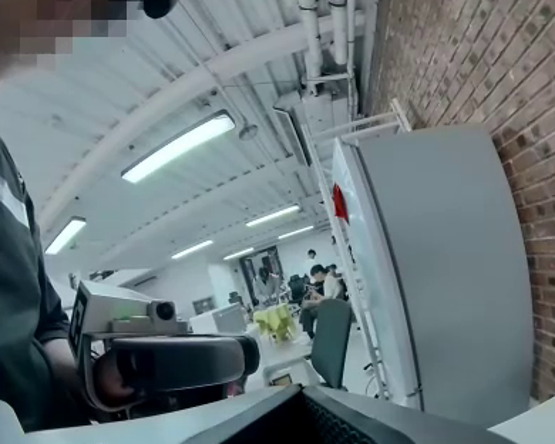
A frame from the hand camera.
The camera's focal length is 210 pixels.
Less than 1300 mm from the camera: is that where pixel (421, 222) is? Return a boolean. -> True
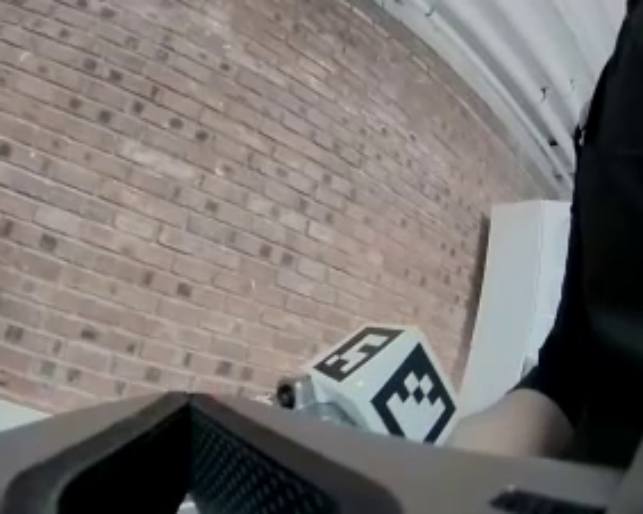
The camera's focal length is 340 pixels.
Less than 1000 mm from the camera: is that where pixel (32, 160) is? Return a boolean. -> True
